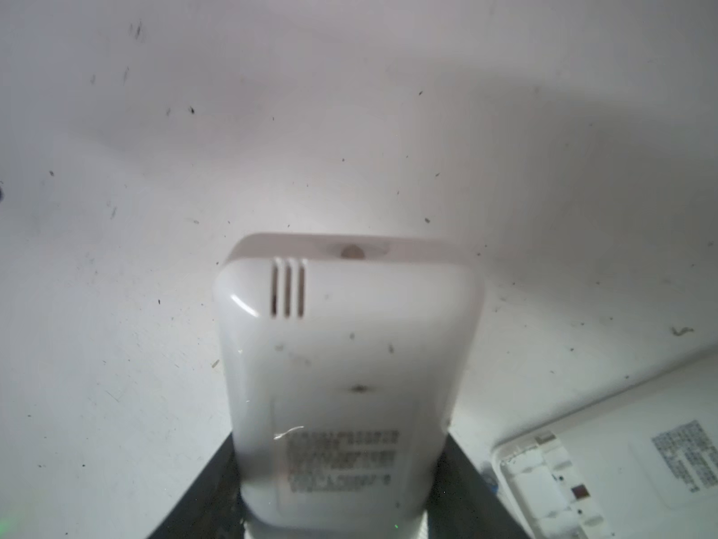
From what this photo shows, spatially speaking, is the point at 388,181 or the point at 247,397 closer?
the point at 247,397

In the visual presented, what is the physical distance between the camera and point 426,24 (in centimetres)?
20.2

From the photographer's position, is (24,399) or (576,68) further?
(24,399)

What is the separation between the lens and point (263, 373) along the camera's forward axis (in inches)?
2.35

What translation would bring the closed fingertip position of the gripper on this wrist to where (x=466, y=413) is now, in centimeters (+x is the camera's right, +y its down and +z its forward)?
(7.1, 3.2, 9.3)

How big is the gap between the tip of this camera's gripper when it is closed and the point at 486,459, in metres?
0.13

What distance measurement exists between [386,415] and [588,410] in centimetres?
16.3

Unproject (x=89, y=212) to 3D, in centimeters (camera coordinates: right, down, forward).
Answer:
(-24.3, -4.8, 25.6)

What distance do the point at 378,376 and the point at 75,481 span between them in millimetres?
346

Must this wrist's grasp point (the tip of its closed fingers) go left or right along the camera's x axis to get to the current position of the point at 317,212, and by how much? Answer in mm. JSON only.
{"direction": "left", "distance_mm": 23}

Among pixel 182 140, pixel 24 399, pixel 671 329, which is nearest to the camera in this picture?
pixel 671 329

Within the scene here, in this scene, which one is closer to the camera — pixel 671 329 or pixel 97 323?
pixel 671 329

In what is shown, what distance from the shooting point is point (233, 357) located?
0.06 meters

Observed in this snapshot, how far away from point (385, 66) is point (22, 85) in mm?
373

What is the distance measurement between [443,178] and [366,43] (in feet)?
0.35

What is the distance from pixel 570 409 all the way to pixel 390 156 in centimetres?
17.4

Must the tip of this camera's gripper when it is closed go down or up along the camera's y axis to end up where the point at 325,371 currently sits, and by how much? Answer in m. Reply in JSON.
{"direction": "up", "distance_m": 0.030}

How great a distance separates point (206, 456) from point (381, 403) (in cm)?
22.4

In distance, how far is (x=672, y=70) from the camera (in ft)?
0.57

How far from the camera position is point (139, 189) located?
245mm

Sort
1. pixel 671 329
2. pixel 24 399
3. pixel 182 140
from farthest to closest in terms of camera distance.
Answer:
pixel 24 399, pixel 182 140, pixel 671 329

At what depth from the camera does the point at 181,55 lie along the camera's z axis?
0.24 metres

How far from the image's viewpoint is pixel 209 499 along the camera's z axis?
0.06 metres

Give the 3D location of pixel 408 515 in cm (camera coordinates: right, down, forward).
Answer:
(1.2, 5.9, 8.0)

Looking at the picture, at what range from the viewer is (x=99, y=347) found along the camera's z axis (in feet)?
0.81

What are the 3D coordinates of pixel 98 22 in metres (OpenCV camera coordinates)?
(-0.246, -0.218, 0.266)

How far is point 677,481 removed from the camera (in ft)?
0.50
